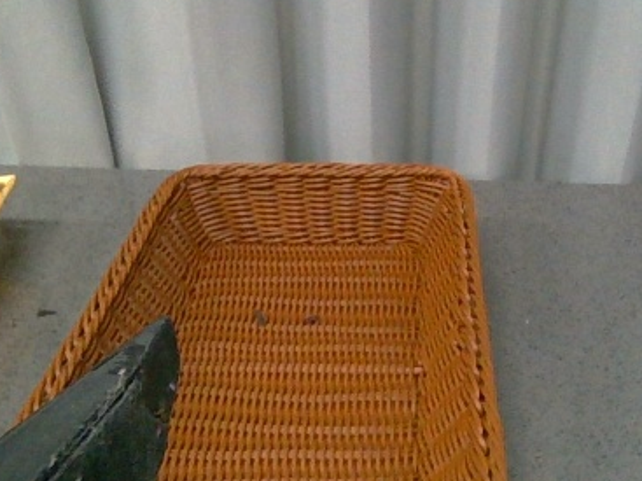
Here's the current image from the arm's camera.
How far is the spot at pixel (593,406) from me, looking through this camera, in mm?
441 mm
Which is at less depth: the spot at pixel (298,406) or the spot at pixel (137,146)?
The spot at pixel (298,406)
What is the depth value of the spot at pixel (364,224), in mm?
577 mm
